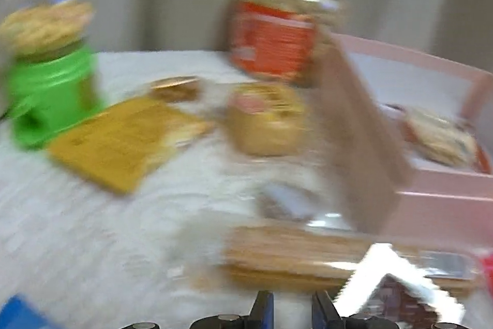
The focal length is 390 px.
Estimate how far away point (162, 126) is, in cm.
25.3
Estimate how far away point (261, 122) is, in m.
0.270
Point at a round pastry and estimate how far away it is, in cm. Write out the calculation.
Location: (267, 118)
Endpoints: (224, 119), (310, 119)
Apparent span = 310 − 224 = 86 px
Actual span ≈ 6.4 cm
Distance from the camera = focal length × actual span ÷ apparent span = 390 × 6.4 ÷ 86 = 29.0 cm
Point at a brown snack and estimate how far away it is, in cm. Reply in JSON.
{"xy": [392, 304], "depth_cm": 18.3}
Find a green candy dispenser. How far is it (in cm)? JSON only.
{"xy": [46, 45], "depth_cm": 20.9}
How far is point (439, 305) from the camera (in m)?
0.189
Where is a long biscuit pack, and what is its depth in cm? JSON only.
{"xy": [315, 257], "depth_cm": 19.3}
